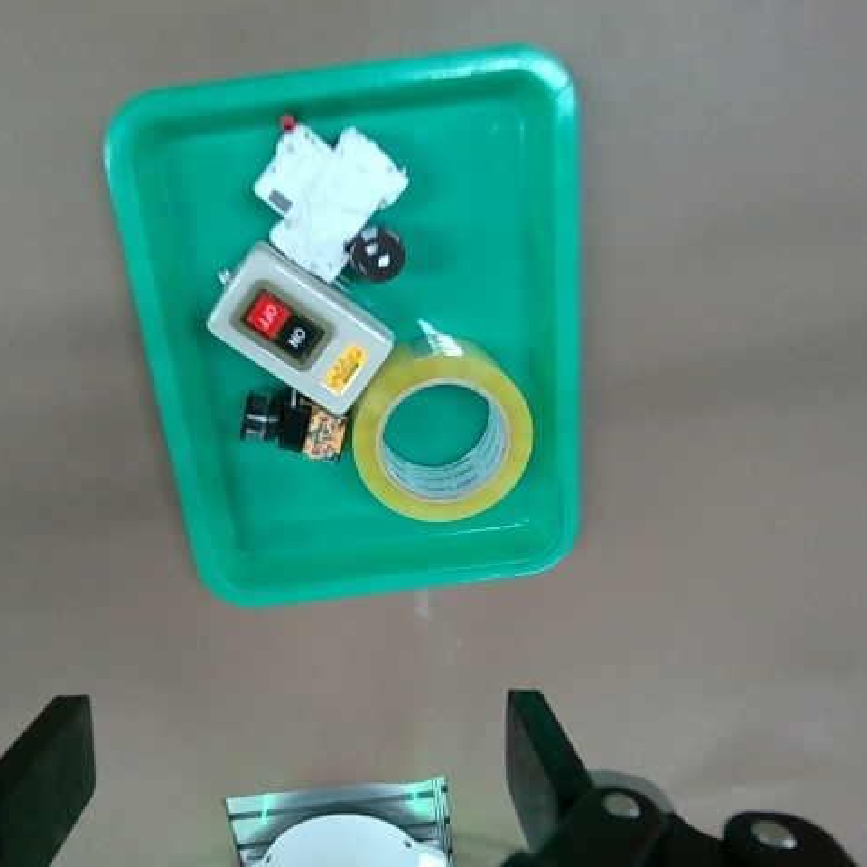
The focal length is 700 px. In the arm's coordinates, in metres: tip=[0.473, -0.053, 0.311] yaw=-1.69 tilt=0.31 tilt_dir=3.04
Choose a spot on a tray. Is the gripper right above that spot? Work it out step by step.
Tray: at (288, 528)
Going straight down, the gripper lands at: (324, 371)
Gap right in the picture ≈ -0.032 m
Gap up in the picture ≈ -0.130 m
Picture right, in the arm's axes = (cos(yaw), sin(yaw)) = (cos(-1.69), sin(-1.69)) = (-0.119, -0.993)
Picture up, in the arm's axes = (-sin(yaw), cos(yaw)) = (0.993, -0.119)
Move = gap right × picture right + gap up × picture up = -0.032 × (-0.119, -0.993) + (-0.130) × (0.993, -0.119) = (-0.125, 0.047) m
New position = tip + move = (0.473, -0.053) + (-0.125, 0.047) = (0.348, -0.006) m
Length of the move = √((-0.125)² + 0.047²) = 0.134 m
Lined up (within 0.02 m)? 0.134 ≥ 0.02, so no
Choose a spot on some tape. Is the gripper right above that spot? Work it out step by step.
Tape: at (459, 488)
Going straight down, the gripper lands at: (324, 371)
Gap right in the picture ≈ 0.083 m
Gap up in the picture ≈ -0.083 m
Picture right, in the arm's axes = (cos(yaw), sin(yaw)) = (cos(-1.69), sin(-1.69)) = (-0.119, -0.993)
Picture up, in the arm's axes = (-sin(yaw), cos(yaw)) = (0.993, -0.119)
Move = gap right × picture right + gap up × picture up = 0.083 × (-0.119, -0.993) + (-0.083) × (0.993, -0.119) = (-0.092, -0.073) m
New position = tip + move = (0.473, -0.053) + (-0.092, -0.073) = (0.381, -0.126) m
Length of the move = √((-0.092)² + (-0.073)²) = 0.117 m
Lined up (within 0.02 m)? 0.117 ≥ 0.02, so no
